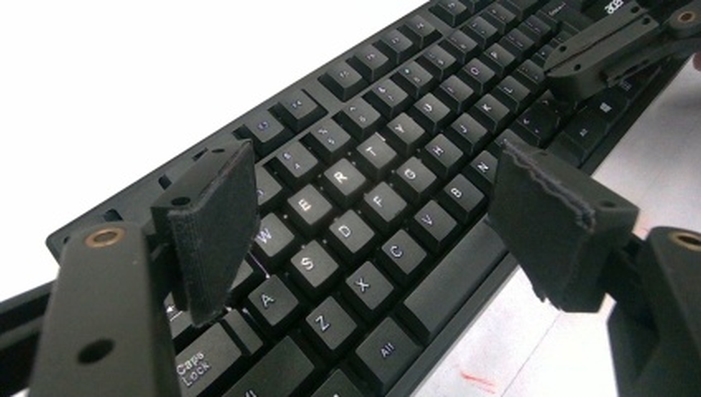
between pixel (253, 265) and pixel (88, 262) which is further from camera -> Pixel (253, 265)
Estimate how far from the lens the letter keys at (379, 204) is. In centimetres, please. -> ~14.3 centimeters
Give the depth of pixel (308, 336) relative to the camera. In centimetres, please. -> ~12.3 centimeters
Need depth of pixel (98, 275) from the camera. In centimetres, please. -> ~6.3 centimeters
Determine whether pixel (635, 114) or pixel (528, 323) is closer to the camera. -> Pixel (528, 323)
